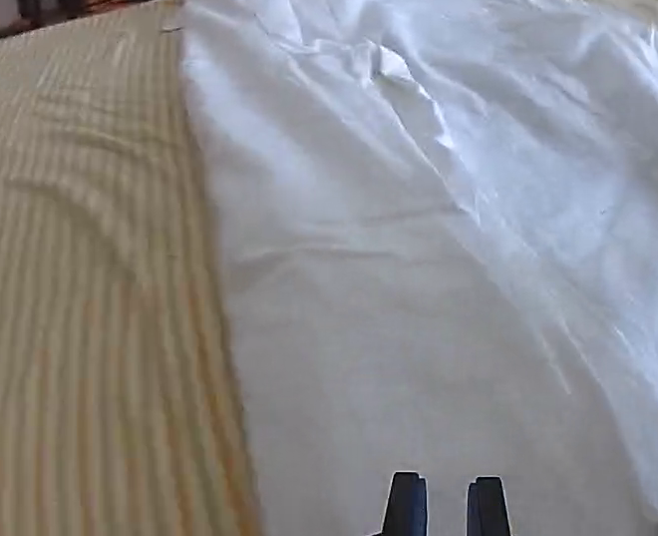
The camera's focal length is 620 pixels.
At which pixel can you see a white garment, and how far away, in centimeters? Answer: [494, 228], 25.5 cm
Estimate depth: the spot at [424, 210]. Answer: 24.9 cm
